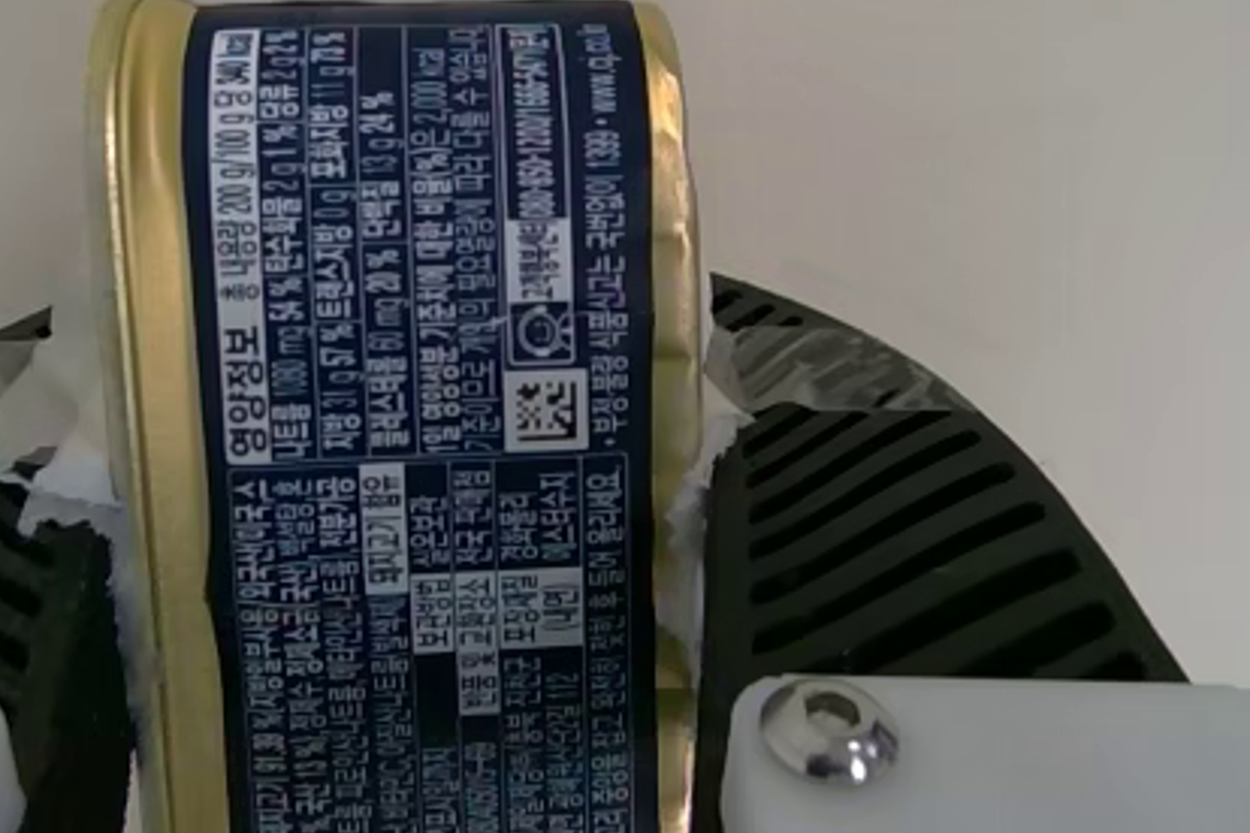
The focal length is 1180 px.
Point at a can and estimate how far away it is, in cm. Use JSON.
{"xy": [421, 484], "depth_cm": 9.8}
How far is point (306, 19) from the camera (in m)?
0.098
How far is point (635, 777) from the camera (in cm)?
10.3
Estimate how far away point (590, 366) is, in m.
0.098
